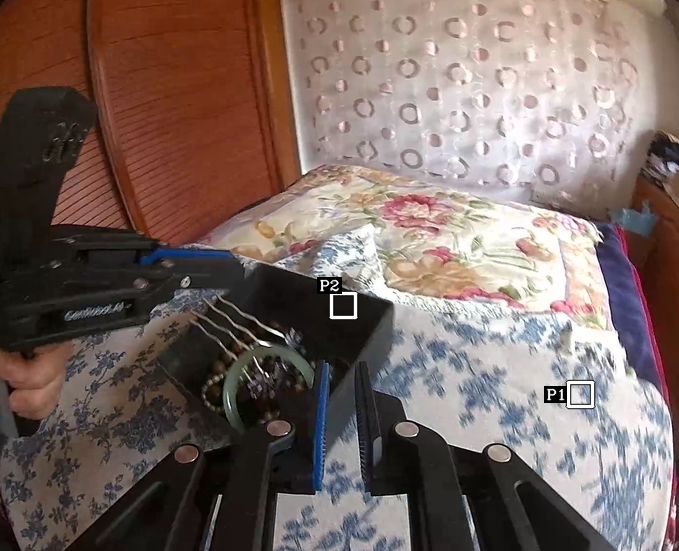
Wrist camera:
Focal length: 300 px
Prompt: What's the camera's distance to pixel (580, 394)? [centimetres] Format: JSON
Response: {"result_cm": 17.1}

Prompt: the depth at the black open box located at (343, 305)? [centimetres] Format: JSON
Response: {"result_cm": 22.2}

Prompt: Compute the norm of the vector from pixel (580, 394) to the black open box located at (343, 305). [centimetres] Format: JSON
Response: {"result_cm": 21.6}

